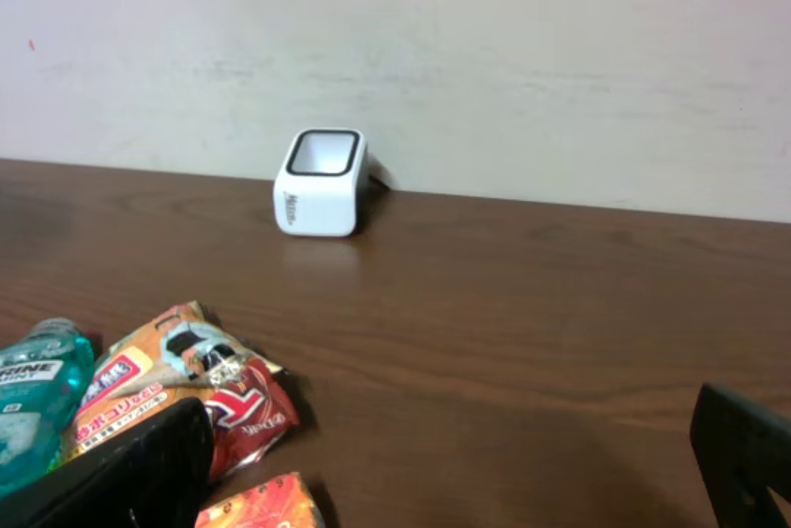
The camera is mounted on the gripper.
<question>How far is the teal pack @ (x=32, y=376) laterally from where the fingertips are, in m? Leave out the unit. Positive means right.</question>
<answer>-0.230</answer>
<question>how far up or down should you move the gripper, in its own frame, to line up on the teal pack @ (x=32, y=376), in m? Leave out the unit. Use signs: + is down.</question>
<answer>0.097</answer>
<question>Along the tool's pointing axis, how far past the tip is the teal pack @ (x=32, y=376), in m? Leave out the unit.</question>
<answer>0.140</answer>
